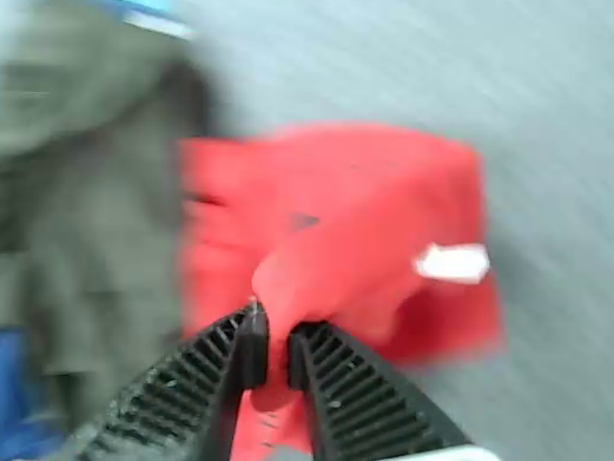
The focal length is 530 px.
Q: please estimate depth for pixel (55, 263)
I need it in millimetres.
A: Roughly 341 millimetres from the viewpoint.
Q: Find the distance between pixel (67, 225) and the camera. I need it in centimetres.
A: Estimated at 34.4 centimetres.
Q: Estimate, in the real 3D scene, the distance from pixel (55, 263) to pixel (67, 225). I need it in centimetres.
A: It comes to 2.5 centimetres.
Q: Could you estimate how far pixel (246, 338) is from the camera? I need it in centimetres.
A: Close to 11.7 centimetres.
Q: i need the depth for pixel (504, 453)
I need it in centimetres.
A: Pixel (504, 453) sits about 30.9 centimetres away.
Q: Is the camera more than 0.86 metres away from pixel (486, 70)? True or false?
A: false
